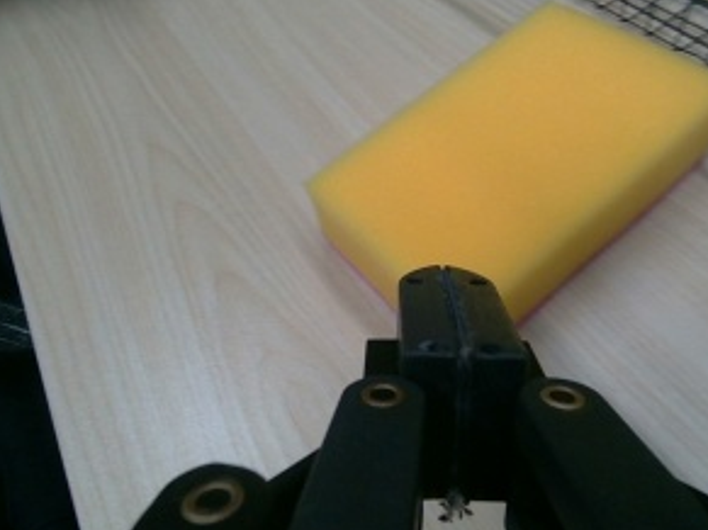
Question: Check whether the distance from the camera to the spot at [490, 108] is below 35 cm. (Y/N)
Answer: Y.

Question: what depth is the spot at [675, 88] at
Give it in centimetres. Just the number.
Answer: 14.5

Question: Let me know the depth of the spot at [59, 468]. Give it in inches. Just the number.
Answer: 9.1

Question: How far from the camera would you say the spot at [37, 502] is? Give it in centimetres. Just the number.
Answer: 22.5

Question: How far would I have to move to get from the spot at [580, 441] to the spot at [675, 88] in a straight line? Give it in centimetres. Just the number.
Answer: 13.0

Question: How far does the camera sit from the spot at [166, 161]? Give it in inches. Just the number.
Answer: 9.0

